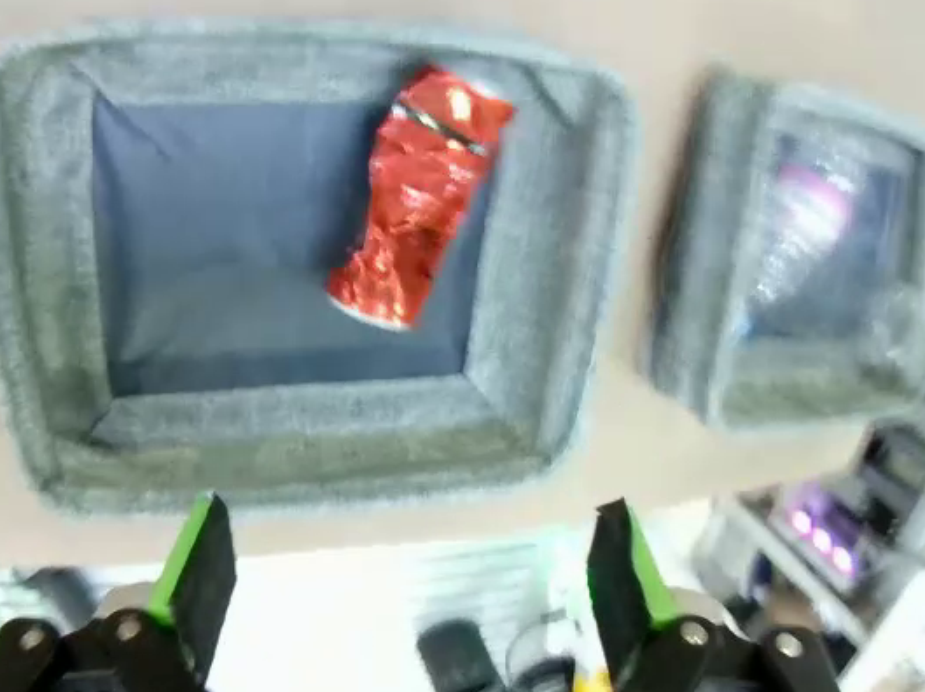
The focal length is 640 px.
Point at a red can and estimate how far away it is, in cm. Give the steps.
Location: (417, 194)
Endpoints: (354, 313), (466, 82)
Span in the image = sqrt((466 - 354)**2 + (313 - 82)**2) = 257 px
Physical span ~ 11.7 cm
Distance from the camera = focal length * physical span / span in the image = 640 * 11.7 / 257 = 29.1 cm
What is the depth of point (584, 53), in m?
0.311
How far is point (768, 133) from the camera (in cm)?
28.0
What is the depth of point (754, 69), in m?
0.334
